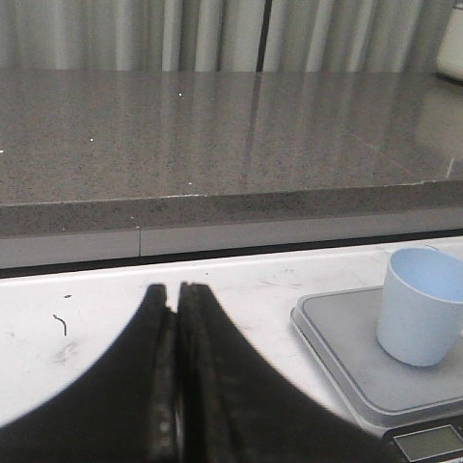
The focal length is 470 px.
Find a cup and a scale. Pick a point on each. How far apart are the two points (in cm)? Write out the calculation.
Cup: at (426, 304), depth ≈ 37.0 cm
Scale: at (373, 367), depth ≈ 41.0 cm
Difference in the image plane ≈ 6.7 cm
Depth difference = 41.0 - 37.0 = 4.0 cm
Distance = sqrt(difference in the image plane^2 + depth difference^2) = sqrt(6.7^2 + 4.0^2) = 7.8 cm
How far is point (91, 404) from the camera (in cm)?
6.7
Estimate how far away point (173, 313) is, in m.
0.116
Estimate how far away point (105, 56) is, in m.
1.085
